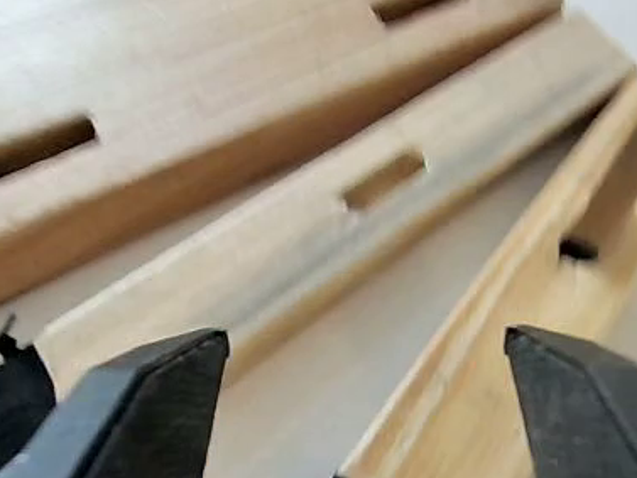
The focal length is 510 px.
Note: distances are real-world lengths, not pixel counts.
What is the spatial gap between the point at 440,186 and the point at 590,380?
9.2cm

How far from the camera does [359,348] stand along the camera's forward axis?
14.0cm

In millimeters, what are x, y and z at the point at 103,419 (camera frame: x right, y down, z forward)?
(-26, 23, 65)

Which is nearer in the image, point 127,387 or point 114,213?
point 127,387

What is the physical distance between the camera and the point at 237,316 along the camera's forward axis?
0.424 feet

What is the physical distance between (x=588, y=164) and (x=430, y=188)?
48 mm

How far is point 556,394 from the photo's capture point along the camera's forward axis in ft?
0.237

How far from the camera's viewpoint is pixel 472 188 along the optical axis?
5.94 inches

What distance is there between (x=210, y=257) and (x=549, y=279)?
3.55 inches

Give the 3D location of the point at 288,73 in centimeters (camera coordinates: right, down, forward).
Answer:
(-0.8, -4.9, 16.6)

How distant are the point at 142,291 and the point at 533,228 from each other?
0.343 feet

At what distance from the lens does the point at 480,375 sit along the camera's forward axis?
11.8 cm

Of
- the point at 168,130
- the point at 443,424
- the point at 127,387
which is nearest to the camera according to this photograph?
the point at 127,387

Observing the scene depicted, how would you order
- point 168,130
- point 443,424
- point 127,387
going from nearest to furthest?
point 127,387 < point 443,424 < point 168,130

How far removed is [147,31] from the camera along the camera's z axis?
0.577 feet

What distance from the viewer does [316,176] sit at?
0.499 ft

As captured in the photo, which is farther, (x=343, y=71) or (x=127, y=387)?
(x=343, y=71)

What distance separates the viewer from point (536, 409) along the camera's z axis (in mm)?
79

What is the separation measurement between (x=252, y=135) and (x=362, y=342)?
0.067 metres

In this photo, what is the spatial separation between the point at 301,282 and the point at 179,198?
0.050 metres

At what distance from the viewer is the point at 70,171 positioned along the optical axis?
0.484ft

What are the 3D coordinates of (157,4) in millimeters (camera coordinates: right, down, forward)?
(-49, -73, 183)

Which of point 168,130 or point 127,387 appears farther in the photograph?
point 168,130
